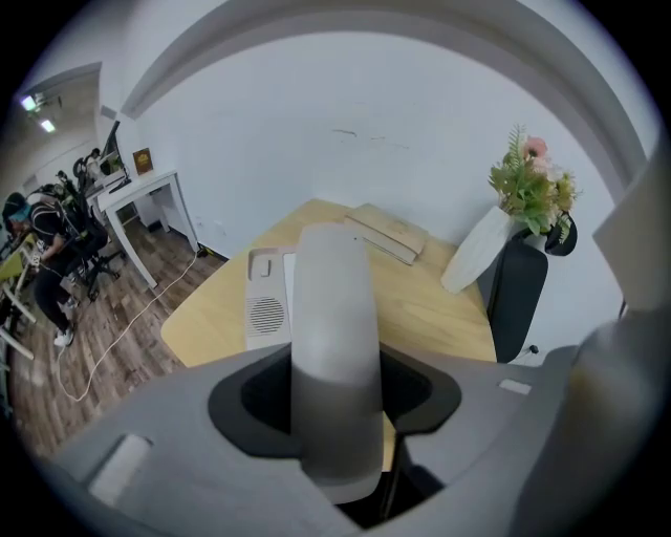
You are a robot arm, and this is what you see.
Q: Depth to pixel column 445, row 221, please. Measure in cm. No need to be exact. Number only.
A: 48
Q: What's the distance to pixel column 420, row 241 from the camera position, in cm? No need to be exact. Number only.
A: 39
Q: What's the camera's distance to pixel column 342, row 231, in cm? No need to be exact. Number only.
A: 11
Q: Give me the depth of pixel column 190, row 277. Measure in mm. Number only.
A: 1096
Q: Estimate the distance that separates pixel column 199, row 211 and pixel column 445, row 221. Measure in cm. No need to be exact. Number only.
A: 150
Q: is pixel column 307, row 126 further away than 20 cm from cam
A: Yep.
